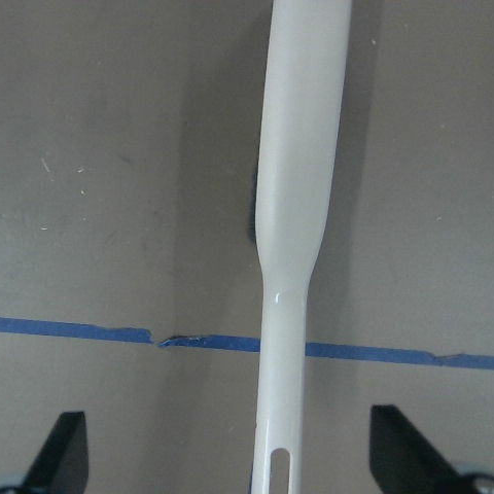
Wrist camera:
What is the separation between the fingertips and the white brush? 18.3cm.
